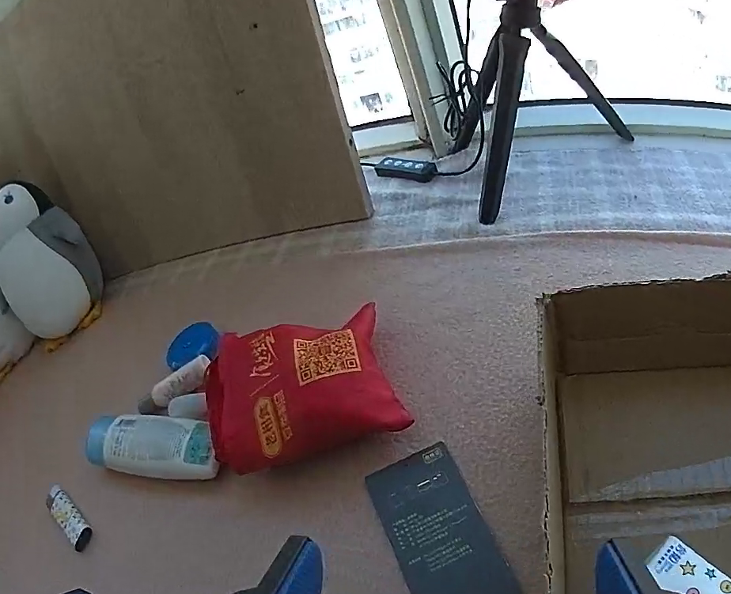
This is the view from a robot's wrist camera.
the patterned lighter at (67, 518) depth: 31.8 centimeters
depth offset the wooden board at (161, 74) relative to the dark card at (441, 534): 19.6 centimeters
the white lotion bottle at (152, 445) depth estimate: 31.1 centimeters
nearer to lens (the red bag at (297, 399) / the tripod at (510, 96)): The red bag
deeper of the blue lid at (193, 342) and the point at (697, 314): The blue lid at (193, 342)
estimated 3D distance, the wooden board at (161, 74) to the dark card at (441, 534): 46.3 centimeters
